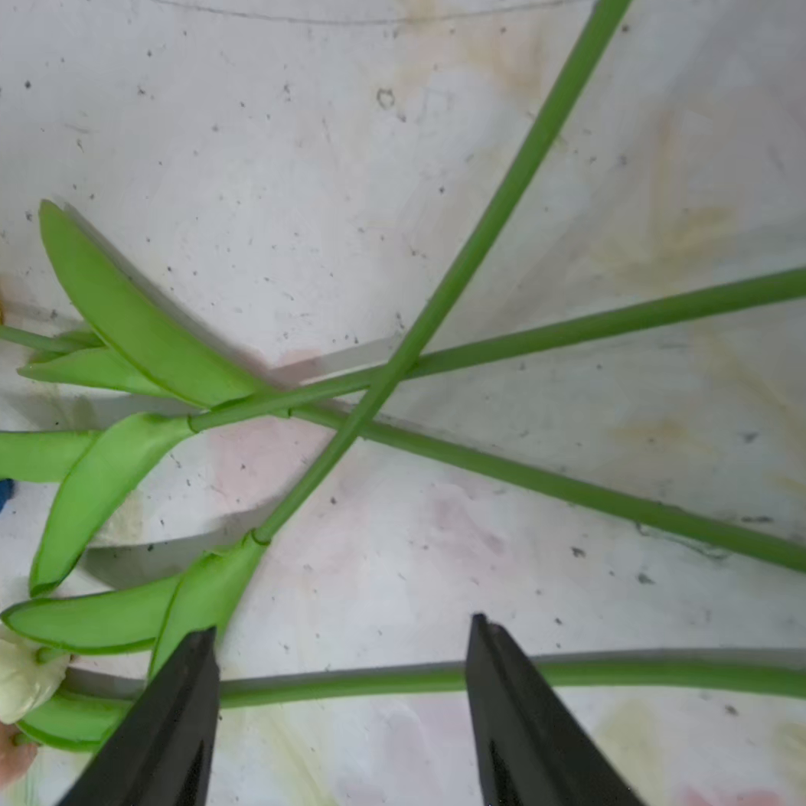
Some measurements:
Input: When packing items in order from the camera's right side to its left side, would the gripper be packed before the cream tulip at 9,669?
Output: yes
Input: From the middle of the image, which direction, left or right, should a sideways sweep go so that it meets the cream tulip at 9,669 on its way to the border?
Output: left
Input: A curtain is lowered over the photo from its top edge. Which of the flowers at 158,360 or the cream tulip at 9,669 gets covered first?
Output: the flowers
